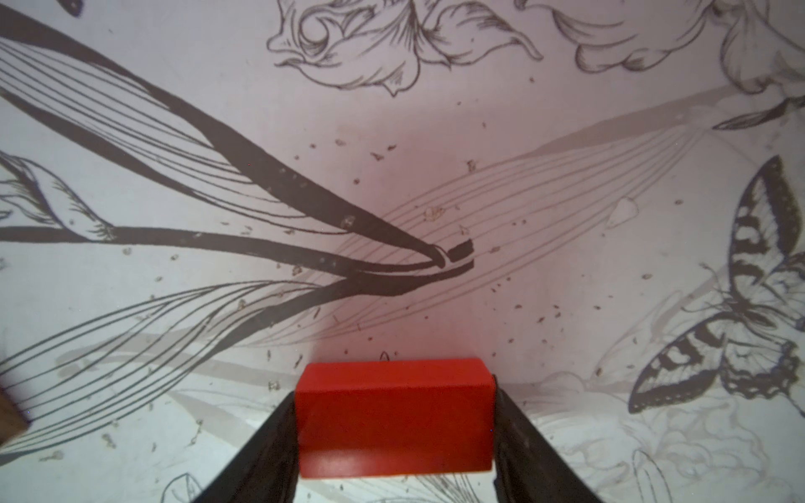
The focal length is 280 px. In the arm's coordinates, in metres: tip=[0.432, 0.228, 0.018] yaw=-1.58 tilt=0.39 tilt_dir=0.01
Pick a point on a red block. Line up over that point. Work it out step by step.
Red block: at (395, 418)
Where the gripper would land: (397, 408)
Gap right in the image: about -0.001 m
Gap up in the image: about 0.003 m
Image right, in the arm's axes = (cos(yaw), sin(yaw)) = (cos(-1.58), sin(-1.58)) = (-0.009, -1.000)
Image up, in the arm's axes = (-sin(yaw), cos(yaw)) = (1.000, -0.009)
Move = gap right * image right + gap up * image up = -0.001 * (-0.009, -1.000) + 0.003 * (1.000, -0.009) = (0.003, 0.001) m
New position = tip + move = (0.432, 0.228) + (0.003, 0.001) = (0.435, 0.229) m
Distance to move = sqrt(0.003^2 + 0.001^2) = 0.003 m
Lined up before the move (within 0.02 m)? 0.003 < 0.02, so yes
